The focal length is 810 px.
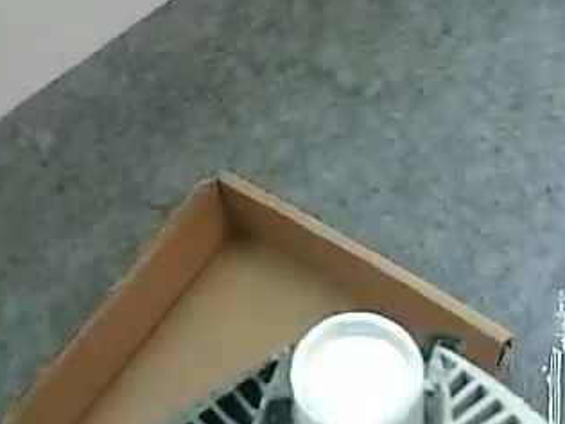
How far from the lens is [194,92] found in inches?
18.06

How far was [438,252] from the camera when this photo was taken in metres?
0.38

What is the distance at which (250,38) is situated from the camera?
0.47 m

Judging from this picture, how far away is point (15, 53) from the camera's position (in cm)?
46.8

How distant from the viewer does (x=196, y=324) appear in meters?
0.38

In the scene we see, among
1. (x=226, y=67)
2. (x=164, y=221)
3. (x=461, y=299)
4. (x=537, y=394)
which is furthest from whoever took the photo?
(x=226, y=67)

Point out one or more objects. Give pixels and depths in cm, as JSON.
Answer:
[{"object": "cardboard box", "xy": [135, 344], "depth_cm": 38.1}]

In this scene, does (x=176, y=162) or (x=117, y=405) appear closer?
(x=117, y=405)

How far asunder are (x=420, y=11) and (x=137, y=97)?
0.545ft

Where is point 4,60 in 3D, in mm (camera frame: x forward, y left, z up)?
(467, 155, 84)

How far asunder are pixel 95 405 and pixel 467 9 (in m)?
0.28

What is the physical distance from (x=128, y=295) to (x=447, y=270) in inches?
5.73

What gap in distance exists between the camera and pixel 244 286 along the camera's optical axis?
0.39m

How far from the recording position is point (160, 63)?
47.5cm

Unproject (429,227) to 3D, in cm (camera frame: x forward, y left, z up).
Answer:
(38.4, -7.0, -0.7)

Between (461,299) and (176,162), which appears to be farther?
(176,162)

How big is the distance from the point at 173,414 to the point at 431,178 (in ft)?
0.55

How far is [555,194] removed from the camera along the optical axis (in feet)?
1.24
